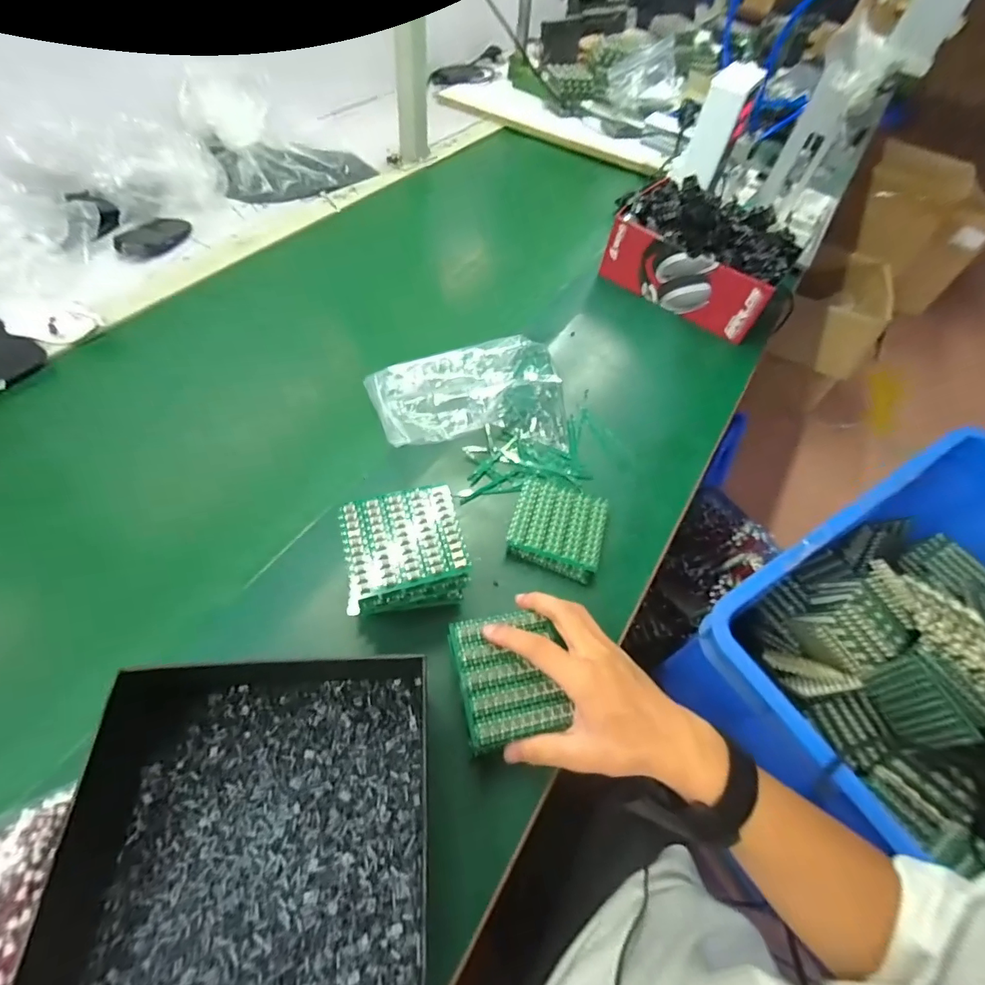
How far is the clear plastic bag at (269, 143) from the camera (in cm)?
78.6
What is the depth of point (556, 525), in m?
0.46
